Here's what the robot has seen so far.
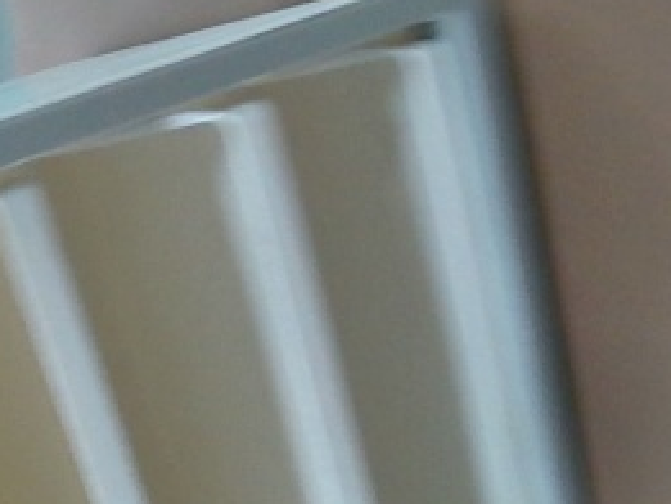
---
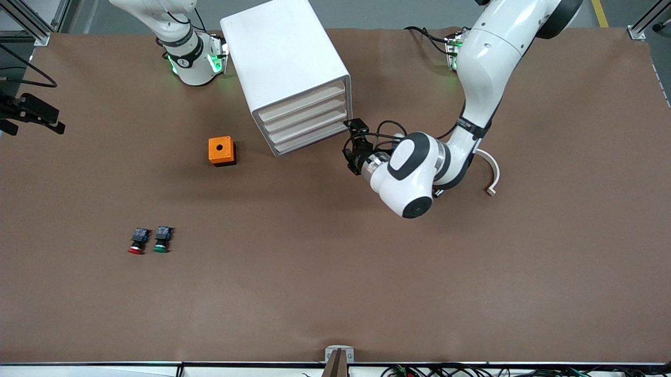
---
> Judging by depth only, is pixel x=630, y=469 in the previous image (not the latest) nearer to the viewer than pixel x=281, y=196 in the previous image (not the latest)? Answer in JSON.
{"answer": false}
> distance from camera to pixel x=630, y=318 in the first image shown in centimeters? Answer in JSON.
{"answer_cm": 31.4}
